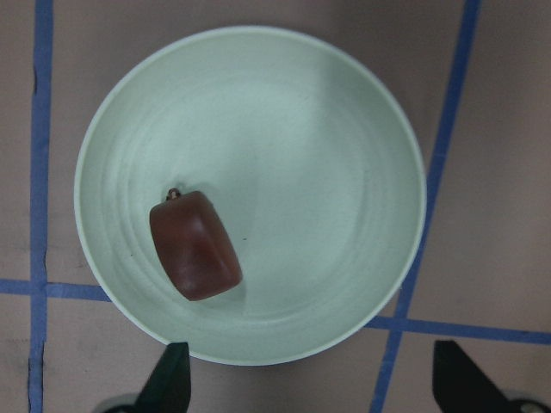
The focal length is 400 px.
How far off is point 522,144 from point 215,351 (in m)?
0.221

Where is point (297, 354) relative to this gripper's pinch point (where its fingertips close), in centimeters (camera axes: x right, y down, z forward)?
(-0.1, 3.2, 8.0)

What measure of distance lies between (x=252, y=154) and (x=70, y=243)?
117mm

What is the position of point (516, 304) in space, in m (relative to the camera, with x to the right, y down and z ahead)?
(0.159, 0.066, 0.267)

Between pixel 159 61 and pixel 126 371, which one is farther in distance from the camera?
pixel 126 371

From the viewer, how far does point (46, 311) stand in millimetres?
238

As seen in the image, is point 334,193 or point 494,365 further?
point 494,365

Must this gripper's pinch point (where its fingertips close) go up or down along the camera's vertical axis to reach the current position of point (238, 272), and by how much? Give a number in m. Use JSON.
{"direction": "up", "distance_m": 0.020}

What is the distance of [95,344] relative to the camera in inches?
9.71

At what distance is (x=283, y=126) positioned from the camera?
22.7 centimetres

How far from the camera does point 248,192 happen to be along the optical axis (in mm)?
237

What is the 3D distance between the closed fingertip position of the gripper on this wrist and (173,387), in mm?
57

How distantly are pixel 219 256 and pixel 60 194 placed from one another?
0.316 feet

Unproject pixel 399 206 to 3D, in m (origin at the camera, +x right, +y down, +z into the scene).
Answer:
(0.071, 0.000, 0.236)

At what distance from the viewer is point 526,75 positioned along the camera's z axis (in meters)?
0.227

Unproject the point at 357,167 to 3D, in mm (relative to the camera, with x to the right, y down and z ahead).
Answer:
(46, -23, 235)

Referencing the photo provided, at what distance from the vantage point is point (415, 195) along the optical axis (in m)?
0.231

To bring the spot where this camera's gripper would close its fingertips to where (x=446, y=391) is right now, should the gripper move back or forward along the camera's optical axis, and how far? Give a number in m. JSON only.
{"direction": "back", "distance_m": 0.026}

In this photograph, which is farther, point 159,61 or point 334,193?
point 334,193

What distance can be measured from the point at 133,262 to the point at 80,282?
37 millimetres

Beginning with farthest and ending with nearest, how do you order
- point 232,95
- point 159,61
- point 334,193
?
point 334,193
point 232,95
point 159,61

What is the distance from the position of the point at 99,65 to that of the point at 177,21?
0.047 meters

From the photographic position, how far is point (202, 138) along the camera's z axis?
0.748 feet

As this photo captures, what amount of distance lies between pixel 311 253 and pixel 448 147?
104 millimetres

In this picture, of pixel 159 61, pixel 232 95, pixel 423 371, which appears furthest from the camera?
pixel 423 371

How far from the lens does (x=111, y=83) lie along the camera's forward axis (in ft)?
0.697

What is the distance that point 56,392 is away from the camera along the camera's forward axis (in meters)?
0.253
